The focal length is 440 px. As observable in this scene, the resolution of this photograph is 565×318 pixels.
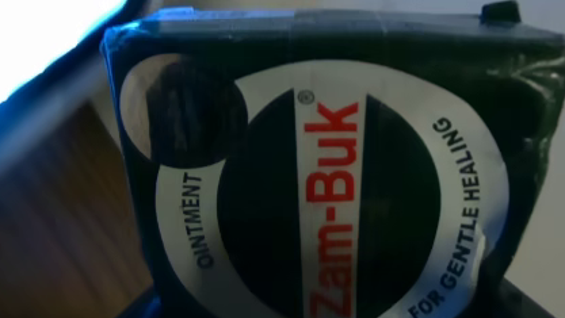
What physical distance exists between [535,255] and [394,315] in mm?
185

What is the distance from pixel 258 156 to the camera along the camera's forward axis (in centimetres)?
6.3

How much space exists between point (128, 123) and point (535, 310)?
0.068 metres

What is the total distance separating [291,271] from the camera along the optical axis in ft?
0.233

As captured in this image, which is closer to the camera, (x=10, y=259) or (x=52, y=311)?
(x=10, y=259)

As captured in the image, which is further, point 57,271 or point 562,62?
point 57,271

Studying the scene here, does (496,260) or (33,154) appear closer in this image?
(496,260)

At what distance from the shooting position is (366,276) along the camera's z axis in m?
0.071

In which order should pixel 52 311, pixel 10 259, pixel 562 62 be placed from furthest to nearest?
pixel 52 311
pixel 10 259
pixel 562 62

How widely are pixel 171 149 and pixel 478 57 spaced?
0.145 feet

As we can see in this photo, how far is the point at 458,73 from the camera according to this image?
0.056 m

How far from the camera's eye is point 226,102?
0.198ft

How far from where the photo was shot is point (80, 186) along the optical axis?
21.1cm

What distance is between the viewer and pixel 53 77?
9.4 cm

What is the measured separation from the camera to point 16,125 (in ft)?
0.298

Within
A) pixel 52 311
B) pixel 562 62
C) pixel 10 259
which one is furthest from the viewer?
pixel 52 311

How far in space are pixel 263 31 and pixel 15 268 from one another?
16.9 centimetres

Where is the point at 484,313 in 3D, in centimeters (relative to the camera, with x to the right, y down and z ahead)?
(3.4, 2.6, 7.4)

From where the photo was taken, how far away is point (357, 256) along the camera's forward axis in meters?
0.069

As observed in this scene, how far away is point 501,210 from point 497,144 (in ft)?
0.036

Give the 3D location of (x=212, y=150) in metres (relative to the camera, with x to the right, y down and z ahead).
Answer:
(-0.010, -0.001, 0.064)

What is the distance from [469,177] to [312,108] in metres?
0.025

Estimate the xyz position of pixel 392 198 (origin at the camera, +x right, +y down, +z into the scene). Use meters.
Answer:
(0.016, 0.006, 0.065)
